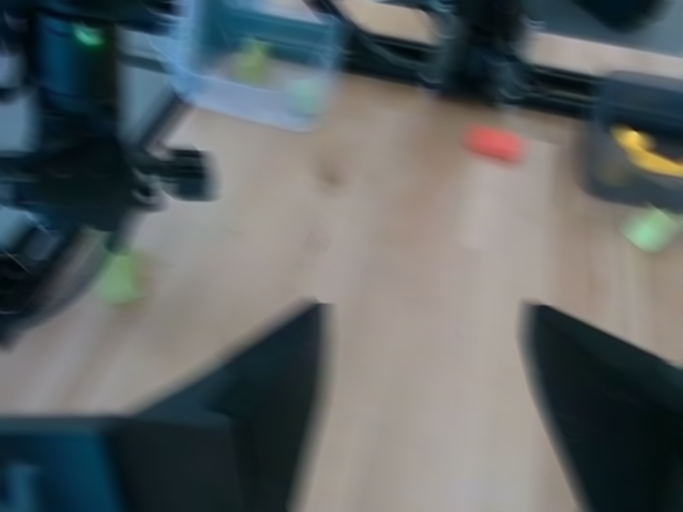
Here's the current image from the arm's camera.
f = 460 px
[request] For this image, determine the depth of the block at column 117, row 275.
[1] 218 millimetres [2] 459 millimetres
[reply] 2
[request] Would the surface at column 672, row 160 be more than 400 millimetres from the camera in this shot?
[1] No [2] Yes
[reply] 2
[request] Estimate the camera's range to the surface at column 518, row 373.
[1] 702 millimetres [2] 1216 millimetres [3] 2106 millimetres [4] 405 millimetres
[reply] 4
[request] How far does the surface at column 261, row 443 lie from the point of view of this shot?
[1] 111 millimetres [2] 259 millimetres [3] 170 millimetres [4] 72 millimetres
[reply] 4
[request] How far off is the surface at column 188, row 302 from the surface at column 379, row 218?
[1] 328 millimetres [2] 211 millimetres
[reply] 2
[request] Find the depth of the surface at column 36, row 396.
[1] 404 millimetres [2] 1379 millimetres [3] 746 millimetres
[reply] 1
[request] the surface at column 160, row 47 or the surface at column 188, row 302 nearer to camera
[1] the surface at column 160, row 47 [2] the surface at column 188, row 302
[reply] 2
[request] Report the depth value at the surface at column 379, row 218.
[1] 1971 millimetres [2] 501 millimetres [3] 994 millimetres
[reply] 2
